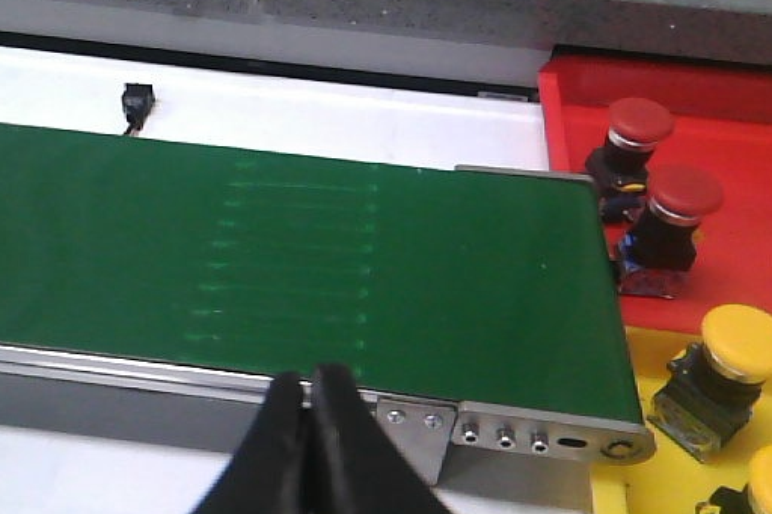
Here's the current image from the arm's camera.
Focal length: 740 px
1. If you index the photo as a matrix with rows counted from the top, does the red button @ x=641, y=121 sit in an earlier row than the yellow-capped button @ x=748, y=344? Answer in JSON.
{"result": "yes"}
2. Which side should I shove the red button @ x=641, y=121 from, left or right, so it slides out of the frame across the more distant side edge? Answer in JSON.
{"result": "right"}
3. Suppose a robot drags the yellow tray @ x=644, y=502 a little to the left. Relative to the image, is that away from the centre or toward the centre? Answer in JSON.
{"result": "toward the centre"}
